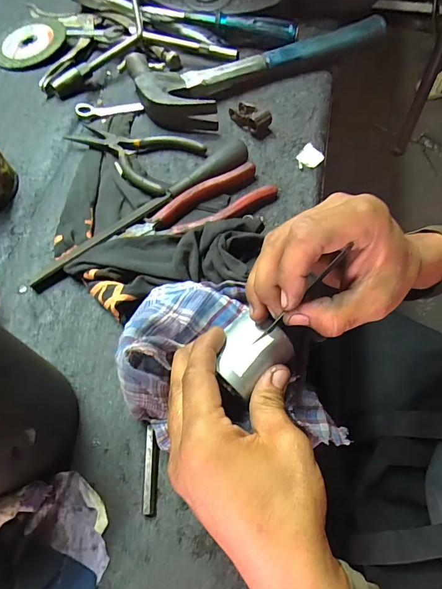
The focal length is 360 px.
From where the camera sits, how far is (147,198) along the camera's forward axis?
383 millimetres

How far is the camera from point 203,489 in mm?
180

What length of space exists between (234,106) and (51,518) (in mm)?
455

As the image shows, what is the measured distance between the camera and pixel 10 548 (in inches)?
9.14

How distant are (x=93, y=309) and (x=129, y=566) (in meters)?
0.205

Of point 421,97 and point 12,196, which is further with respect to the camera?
point 421,97

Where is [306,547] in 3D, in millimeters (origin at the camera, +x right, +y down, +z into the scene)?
(43, 127, 162)

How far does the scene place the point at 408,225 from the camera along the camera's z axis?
1605 mm

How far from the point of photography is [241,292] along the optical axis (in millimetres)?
307

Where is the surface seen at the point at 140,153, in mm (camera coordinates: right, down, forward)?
(-86, -153, 430)

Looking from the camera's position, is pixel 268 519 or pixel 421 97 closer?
pixel 268 519

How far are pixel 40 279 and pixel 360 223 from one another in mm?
275

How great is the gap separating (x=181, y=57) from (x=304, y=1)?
194mm

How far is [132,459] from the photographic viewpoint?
0.874 ft

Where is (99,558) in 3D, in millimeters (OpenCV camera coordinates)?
(-82, 179, 231)

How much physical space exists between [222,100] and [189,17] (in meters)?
0.139

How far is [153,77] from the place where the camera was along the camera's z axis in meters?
0.441

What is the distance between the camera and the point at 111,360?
30.8 centimetres

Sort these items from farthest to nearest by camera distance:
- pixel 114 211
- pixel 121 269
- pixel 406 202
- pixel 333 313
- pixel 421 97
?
pixel 406 202, pixel 421 97, pixel 114 211, pixel 121 269, pixel 333 313

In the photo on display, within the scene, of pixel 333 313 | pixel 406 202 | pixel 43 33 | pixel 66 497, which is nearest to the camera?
pixel 333 313

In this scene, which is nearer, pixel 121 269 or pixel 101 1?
pixel 121 269

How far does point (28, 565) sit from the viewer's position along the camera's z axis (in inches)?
9.00

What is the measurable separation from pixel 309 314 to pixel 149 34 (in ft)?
1.534
